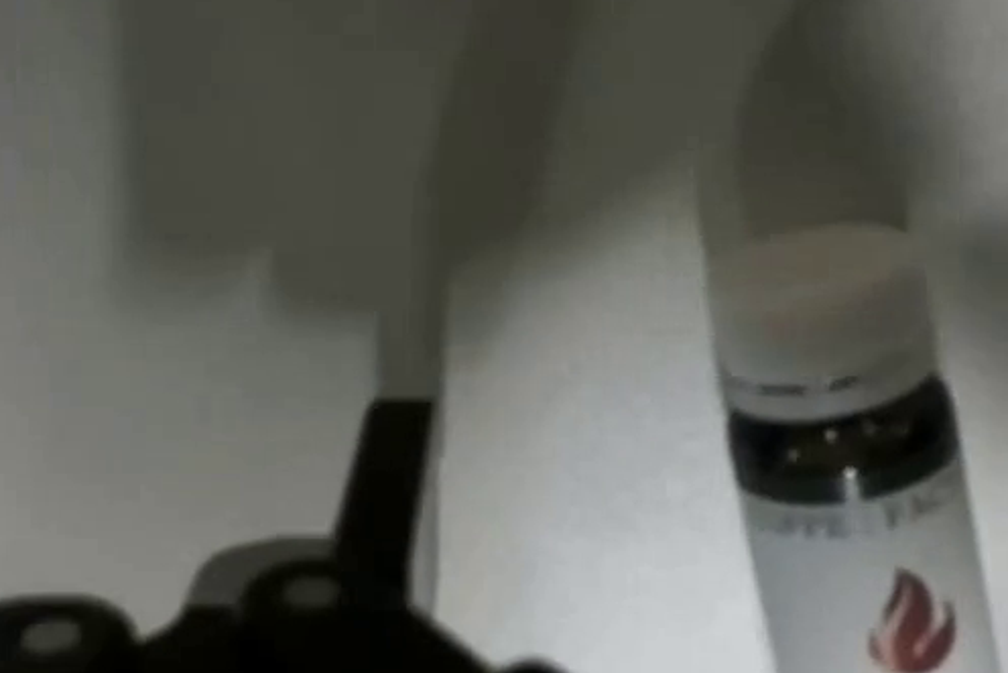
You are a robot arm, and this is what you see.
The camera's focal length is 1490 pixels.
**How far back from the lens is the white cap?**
Seen from the camera, the white cap lies at a depth of 14.6 cm.

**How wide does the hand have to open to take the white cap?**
In reality, the white cap is 2.1 cm wide.

